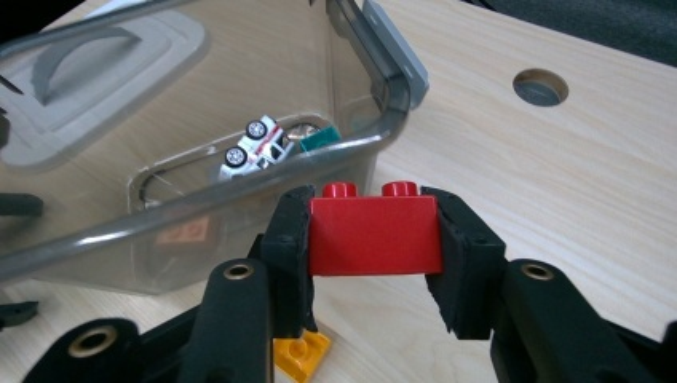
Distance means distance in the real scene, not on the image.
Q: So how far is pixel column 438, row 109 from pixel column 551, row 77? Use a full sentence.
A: A string stretched from pixel column 438, row 109 to pixel column 551, row 77 would measure 12.3cm.
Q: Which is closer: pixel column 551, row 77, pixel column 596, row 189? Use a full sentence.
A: From the camera's viewpoint, the closer of pixel column 551, row 77 and pixel column 596, row 189 is pixel column 596, row 189.
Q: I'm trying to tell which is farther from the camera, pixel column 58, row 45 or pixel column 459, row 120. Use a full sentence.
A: Between pixel column 58, row 45 and pixel column 459, row 120, the object deeper in the scene is pixel column 459, row 120.
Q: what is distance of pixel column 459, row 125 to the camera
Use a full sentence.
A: Seen from the camera, pixel column 459, row 125 lies at a depth of 31.7cm.
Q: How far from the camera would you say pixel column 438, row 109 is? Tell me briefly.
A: Pixel column 438, row 109 is at a depth of 32.8cm.
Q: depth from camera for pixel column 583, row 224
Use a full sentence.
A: The estimated depth of pixel column 583, row 224 from the camera is 26.4cm.
